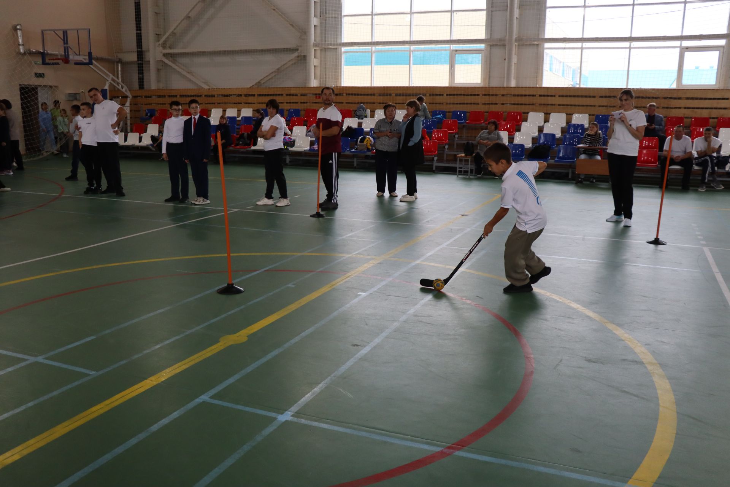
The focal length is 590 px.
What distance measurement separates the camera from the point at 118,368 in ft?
12.8

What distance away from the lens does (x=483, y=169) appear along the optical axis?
16453 millimetres

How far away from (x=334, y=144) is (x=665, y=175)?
5.05 metres

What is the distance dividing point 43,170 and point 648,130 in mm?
16163

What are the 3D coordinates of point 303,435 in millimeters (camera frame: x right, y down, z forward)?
(-324, 1003, 3096)

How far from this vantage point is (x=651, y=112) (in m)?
14.5

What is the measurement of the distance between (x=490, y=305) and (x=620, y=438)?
2226mm

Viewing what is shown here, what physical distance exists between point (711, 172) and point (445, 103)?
8508 mm

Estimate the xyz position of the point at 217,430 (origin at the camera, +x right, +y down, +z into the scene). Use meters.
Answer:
(-0.78, 0.99, 3.13)

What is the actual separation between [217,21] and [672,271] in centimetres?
2221

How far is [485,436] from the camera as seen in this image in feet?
10.2

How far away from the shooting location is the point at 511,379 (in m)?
3.79

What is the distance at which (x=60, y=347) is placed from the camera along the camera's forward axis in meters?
4.21

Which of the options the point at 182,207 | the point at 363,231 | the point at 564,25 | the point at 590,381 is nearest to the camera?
the point at 590,381

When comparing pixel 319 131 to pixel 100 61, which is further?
pixel 100 61

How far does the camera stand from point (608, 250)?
7.45 m

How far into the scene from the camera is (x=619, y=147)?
8859 mm

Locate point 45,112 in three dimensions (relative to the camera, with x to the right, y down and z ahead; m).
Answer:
(-11.49, -4.69, 21.22)

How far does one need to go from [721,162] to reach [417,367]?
13210 mm

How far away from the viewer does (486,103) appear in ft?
62.6

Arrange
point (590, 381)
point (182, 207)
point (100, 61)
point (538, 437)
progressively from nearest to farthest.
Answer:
point (538, 437) < point (590, 381) < point (182, 207) < point (100, 61)

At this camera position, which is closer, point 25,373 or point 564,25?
point 25,373

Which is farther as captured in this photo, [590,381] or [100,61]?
[100,61]
